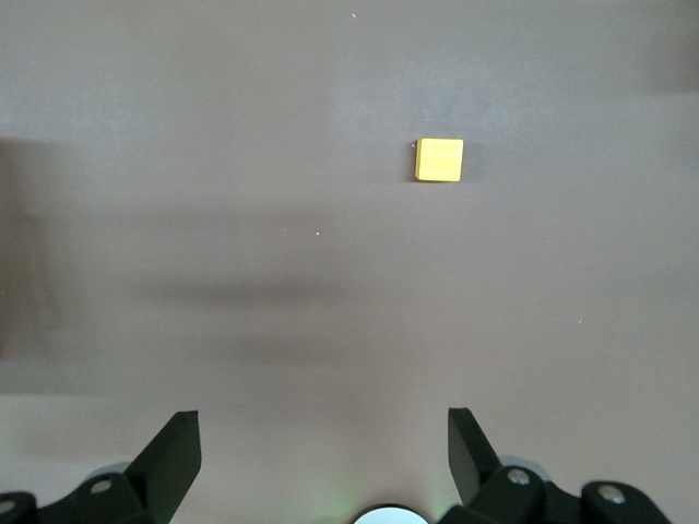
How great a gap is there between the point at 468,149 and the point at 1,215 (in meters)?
0.661

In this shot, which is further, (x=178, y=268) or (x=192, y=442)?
(x=178, y=268)

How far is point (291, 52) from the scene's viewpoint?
0.527 metres

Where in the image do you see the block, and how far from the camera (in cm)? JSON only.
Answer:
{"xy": [440, 159], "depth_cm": 51.4}

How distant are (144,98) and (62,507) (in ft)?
1.842

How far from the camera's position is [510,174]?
1.818ft

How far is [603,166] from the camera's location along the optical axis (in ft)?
1.788

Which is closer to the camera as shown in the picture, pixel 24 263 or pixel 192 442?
pixel 192 442

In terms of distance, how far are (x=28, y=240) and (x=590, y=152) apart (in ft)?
2.589

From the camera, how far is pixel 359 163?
1.834 ft

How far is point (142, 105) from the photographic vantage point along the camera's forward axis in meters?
0.552

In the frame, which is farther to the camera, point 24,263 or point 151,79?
point 24,263

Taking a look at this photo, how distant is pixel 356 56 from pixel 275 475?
648mm

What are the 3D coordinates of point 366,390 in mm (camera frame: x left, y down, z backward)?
(-22, 194, -646)

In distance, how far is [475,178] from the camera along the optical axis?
558 mm

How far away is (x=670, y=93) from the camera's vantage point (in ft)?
1.700

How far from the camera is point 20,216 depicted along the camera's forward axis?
0.600m

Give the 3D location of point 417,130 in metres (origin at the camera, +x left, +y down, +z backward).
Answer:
(-0.085, -0.172, -0.545)
